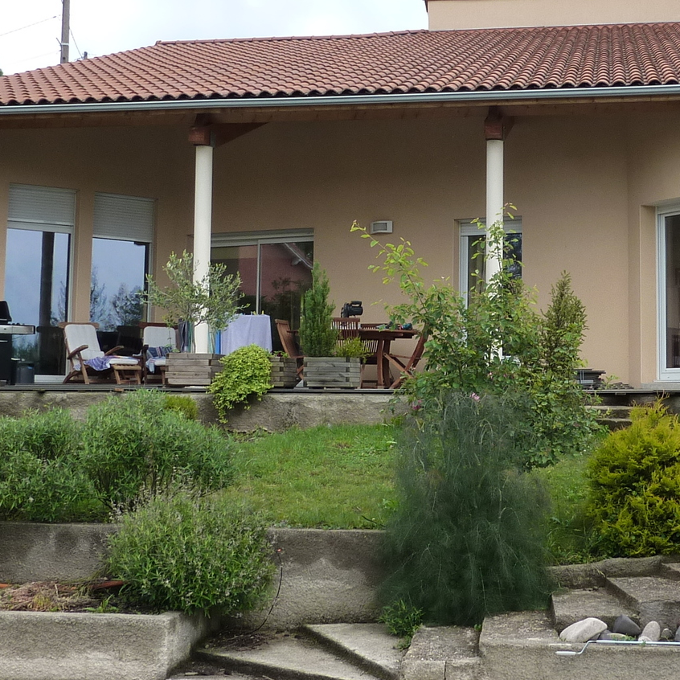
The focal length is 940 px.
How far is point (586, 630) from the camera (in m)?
5.008
